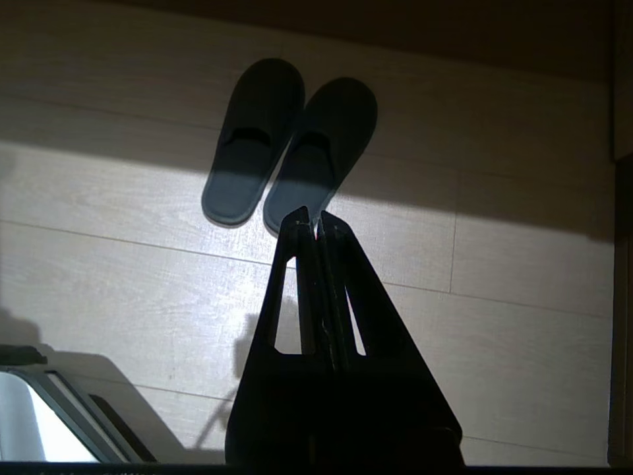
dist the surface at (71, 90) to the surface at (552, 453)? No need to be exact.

Estimated: 89 cm.

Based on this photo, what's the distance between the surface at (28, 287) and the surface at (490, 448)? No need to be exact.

Just about 69 cm.

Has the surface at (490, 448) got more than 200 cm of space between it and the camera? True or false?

False

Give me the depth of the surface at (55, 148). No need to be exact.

Roughly 61 cm.

